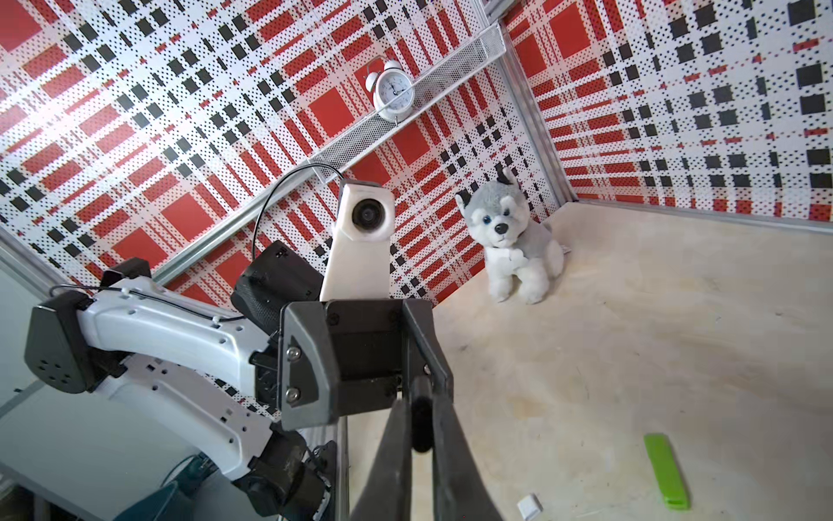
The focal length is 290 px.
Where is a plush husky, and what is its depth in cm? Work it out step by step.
Position in the image: (525, 254)
Edges: (487, 182), (542, 298)
Apparent span = √((542 − 487)² + (298 − 182)²) = 128 px
True span ≈ 22.0 cm
Depth = focal length × true span ÷ apparent span = 290 × 22.0 ÷ 128 = 49.8 cm
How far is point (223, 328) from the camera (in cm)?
29.0
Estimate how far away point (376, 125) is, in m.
0.648
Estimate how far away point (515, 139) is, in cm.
74.7
